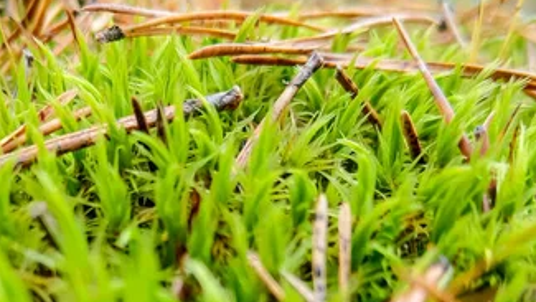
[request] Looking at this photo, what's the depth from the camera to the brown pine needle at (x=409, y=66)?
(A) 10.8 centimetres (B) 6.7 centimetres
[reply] A
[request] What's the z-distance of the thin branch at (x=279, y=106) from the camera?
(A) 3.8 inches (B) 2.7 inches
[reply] A
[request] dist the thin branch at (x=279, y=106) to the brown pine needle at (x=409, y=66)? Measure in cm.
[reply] 2.2 centimetres
